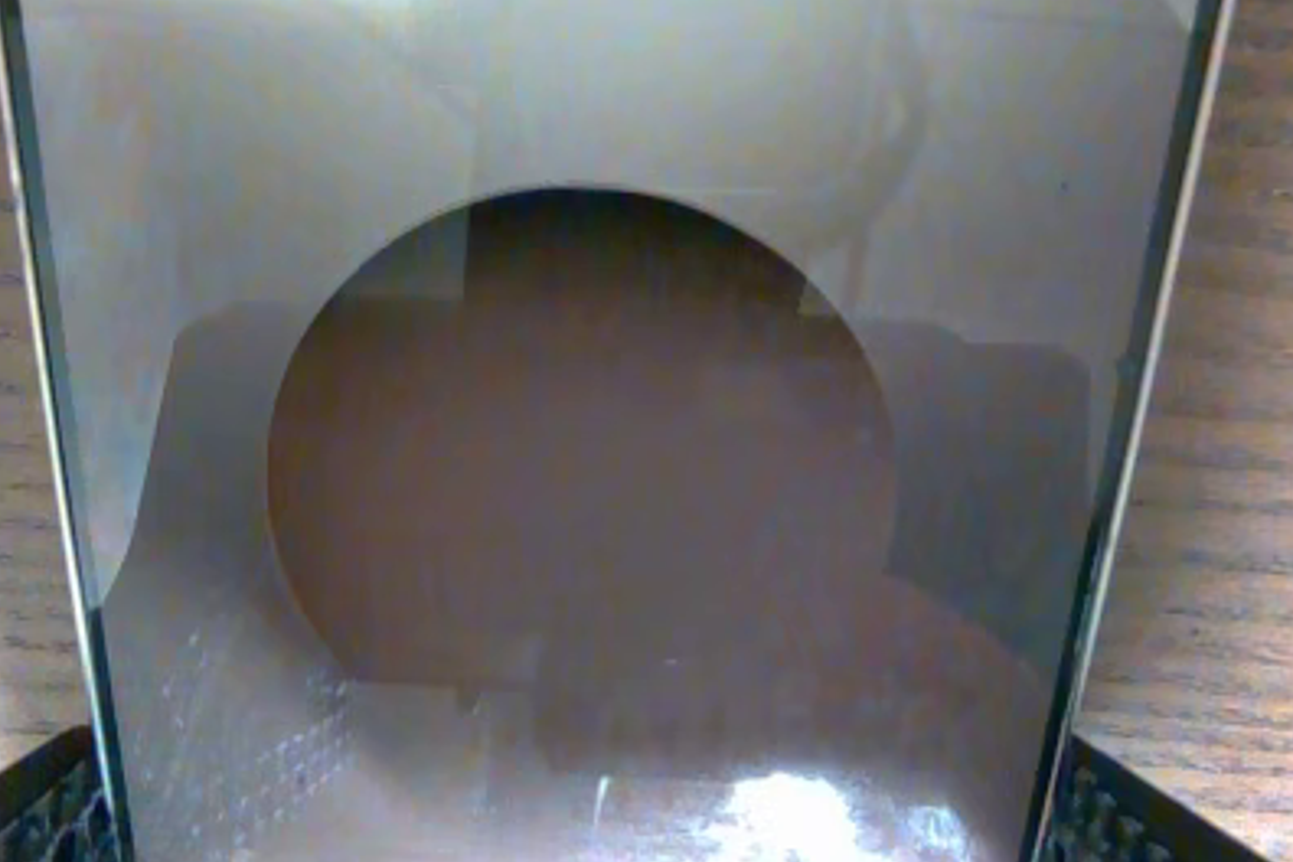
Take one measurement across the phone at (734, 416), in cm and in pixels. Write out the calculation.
Actual span ≈ 8.0 cm
Edges: (50, 416), (1137, 416)
Apparent span = 1137 - 50 = 1087 px
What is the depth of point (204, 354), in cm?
7.5
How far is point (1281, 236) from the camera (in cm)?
8.0
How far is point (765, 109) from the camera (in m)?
0.07
